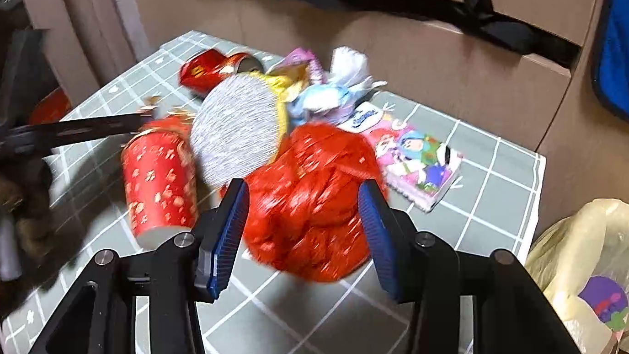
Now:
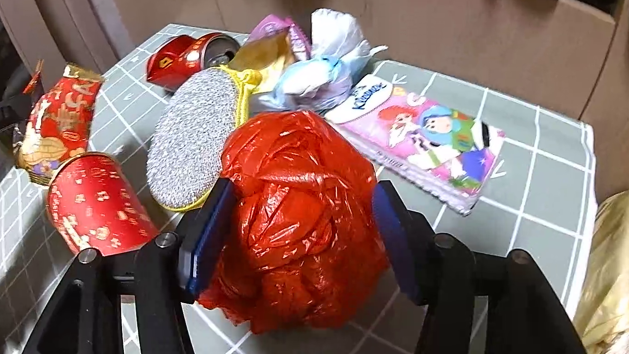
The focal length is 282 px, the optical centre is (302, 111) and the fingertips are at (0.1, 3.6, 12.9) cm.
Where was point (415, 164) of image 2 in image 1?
[392, 171]
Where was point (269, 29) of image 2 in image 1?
[295, 59]
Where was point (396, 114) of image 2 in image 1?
[382, 134]
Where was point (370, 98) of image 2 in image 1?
[365, 120]
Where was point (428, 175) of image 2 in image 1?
[401, 180]
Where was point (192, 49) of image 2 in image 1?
[226, 64]
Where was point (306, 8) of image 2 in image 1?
[319, 39]
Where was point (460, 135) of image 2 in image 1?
[427, 153]
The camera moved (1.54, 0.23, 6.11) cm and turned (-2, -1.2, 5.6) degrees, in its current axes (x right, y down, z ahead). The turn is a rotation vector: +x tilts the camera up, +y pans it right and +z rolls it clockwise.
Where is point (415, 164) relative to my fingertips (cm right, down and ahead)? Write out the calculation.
Match in image 1: (392, 171)
Lens distortion: small
With the camera's turn undone = (392, 171) rotated by (2, 1.2, -5.6) degrees = (403, 152)
Shift in x = 403 - 415 = -12 px
Pixels from centre = 403 - 302 = 101 px
Depth = (focal length * move right - pixels from centre * move ahead) / shift = (282 * 1.54 - 101 * 6.11) / (-12) = (434.28 - 617.11) / (-12) = -182.83 / (-12) = 15.2 cm
Right of the camera: about 6.6 cm
Down from the camera: about 3.0 cm
From the fingertips = (right, down, depth) - fingertips = (6.6, 3.0, 15.2) - (0.1, 3.6, 12.9) = (6.5, -0.6, 2.3) cm
If I closed now, would that point be between the fingertips? no
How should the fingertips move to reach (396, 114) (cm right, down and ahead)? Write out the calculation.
Match in image 1: (382, 134)
Lens distortion: small
With the camera's turn undone = (382, 134) rotated by (2, 1.2, -5.6) degrees = (390, 116)
Shift in x = 390 - 396 = -6 px, too small to triangulate
Estimated depth: about 16.6 cm
Right of the camera: about 5.8 cm
Down from the camera: about 0.2 cm
From the fingertips = (right, down, depth) - fingertips = (5.8, 0.2, 16.6) - (0.1, 3.6, 12.9) = (5.7, -3.4, 3.7) cm
If I closed now, would that point be between the fingertips? no
